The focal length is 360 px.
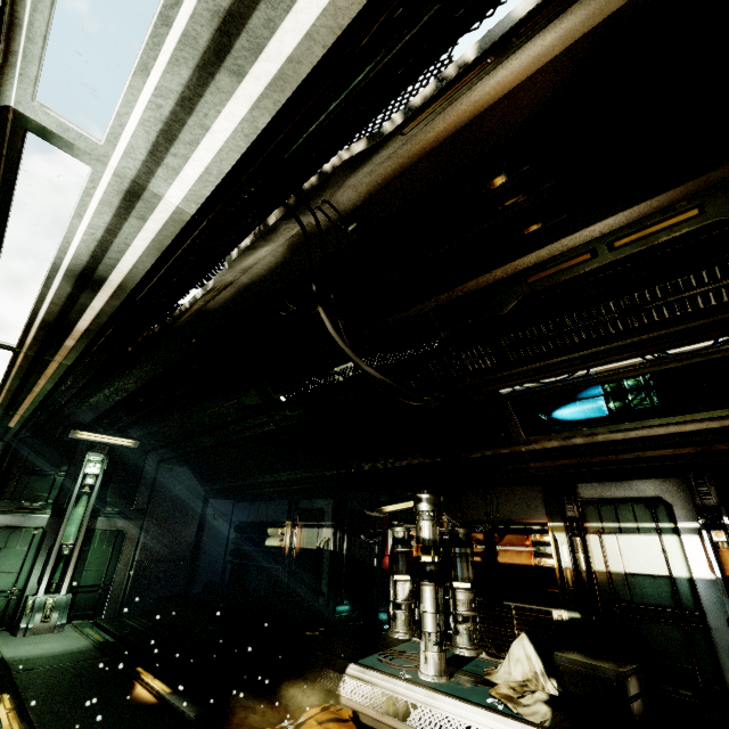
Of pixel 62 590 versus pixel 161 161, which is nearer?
pixel 161 161

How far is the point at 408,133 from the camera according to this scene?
2447 mm

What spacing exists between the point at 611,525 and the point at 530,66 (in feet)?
19.4

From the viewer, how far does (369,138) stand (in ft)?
7.79

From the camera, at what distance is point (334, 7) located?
1.41 metres

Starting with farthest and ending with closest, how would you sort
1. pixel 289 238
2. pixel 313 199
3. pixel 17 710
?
pixel 17 710, pixel 289 238, pixel 313 199

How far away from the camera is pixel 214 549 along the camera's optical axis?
11.9 metres

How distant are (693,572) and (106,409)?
11.3 metres

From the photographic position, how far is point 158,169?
2066 mm

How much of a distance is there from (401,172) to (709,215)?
246cm

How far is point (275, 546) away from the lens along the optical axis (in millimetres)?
10594

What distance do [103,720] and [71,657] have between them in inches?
124

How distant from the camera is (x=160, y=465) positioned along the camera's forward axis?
37.6 ft

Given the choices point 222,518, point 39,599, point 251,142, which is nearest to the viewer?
point 251,142

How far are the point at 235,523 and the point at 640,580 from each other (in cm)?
1142

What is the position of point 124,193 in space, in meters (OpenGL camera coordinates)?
(-1.46, 1.04, -2.22)

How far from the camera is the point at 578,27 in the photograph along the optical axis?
6.40 feet

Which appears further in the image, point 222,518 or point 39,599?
point 222,518

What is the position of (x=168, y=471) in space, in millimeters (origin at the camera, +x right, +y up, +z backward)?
(-6233, -3378, -11562)

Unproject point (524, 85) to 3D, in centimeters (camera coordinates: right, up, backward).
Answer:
(107, 186, -243)

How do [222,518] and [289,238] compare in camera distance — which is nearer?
[289,238]

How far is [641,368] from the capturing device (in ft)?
13.8

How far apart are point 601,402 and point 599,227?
2915 mm
